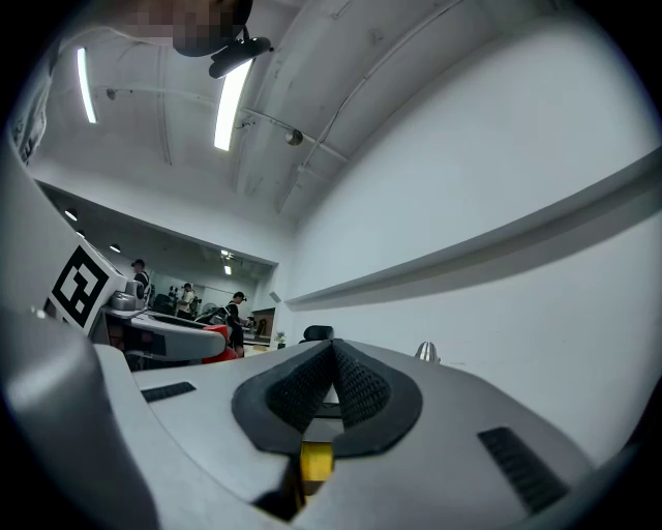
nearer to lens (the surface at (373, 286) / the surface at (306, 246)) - The surface at (373, 286)
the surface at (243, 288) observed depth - 530 centimetres
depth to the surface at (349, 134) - 151 centimetres
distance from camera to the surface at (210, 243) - 220 centimetres
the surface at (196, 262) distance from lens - 450 centimetres
